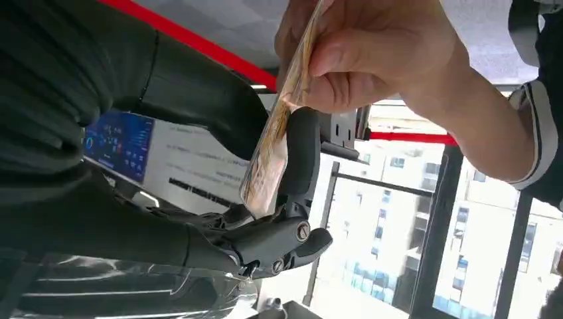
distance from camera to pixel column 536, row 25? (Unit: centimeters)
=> Roughly 65.7 centimeters
